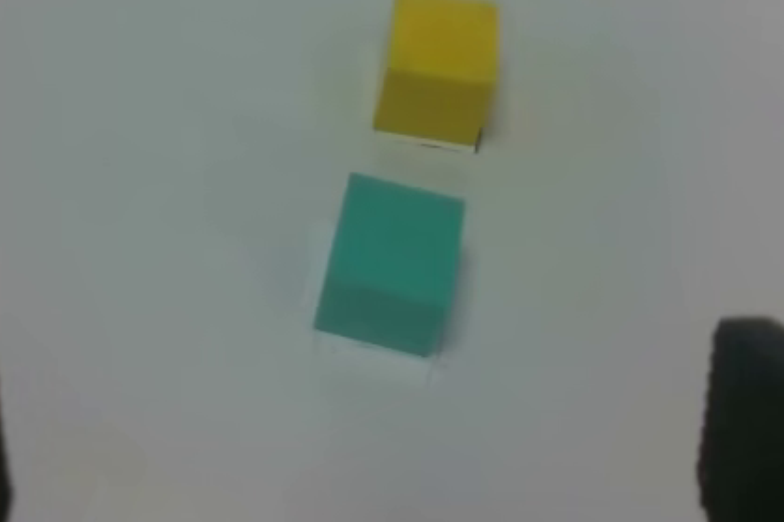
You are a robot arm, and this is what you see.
in the picture, is the teal-green cube near <390, 262> down or up relative to the yellow cube near <442, 64>?
a. up
b. down
b.
quick one: gripper goes right, does it move toward the yellow cube near <442, 64>?
a. Yes
b. No
a.
To line the gripper up with the teal-green cube near <390, 262> along the image's horizontal axis, should it move left or right?
a. left
b. right
b.
